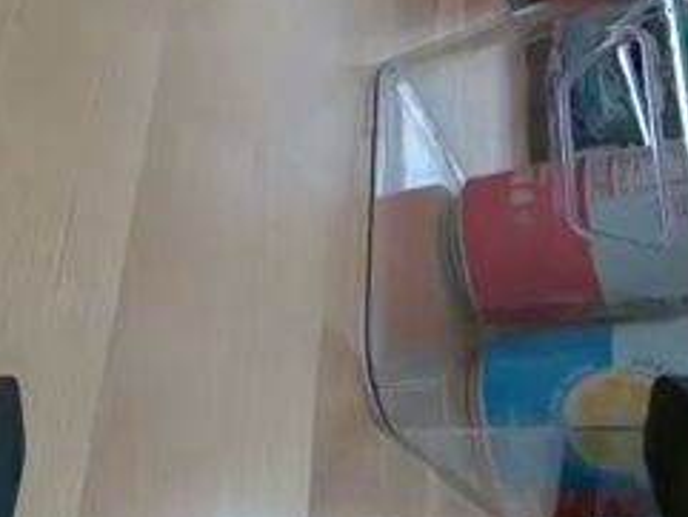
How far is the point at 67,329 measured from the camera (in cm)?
17.1

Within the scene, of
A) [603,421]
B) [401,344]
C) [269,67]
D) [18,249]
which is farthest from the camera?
[603,421]

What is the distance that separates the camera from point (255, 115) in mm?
259

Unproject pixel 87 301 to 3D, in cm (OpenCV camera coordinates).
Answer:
(-5.1, 0.8, 17.8)

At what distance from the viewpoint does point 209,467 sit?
0.683ft

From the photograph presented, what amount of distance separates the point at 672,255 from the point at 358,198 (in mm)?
130

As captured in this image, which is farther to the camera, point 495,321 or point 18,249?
point 495,321

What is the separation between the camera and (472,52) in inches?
15.70

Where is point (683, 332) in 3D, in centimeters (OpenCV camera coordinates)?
(12.9, 2.9, 37.0)

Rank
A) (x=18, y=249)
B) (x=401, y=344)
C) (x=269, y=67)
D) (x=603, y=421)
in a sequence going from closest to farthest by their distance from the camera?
(x=18, y=249) < (x=269, y=67) < (x=401, y=344) < (x=603, y=421)

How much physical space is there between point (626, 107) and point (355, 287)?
0.487 ft

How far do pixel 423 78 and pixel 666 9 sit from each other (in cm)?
9.3

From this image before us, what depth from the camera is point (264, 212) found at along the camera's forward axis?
255 millimetres

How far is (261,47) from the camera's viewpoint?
0.888 feet

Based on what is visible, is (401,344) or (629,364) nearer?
(401,344)

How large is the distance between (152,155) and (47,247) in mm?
45

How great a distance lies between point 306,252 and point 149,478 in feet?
0.345

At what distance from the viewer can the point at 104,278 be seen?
0.603 feet

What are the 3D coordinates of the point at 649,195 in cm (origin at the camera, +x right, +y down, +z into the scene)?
(11.8, -2.4, 37.5)

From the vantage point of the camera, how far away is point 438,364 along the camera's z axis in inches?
14.19

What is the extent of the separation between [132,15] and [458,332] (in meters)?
0.218

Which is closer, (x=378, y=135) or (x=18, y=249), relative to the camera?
(x=18, y=249)

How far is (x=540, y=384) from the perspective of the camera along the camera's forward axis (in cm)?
37.9
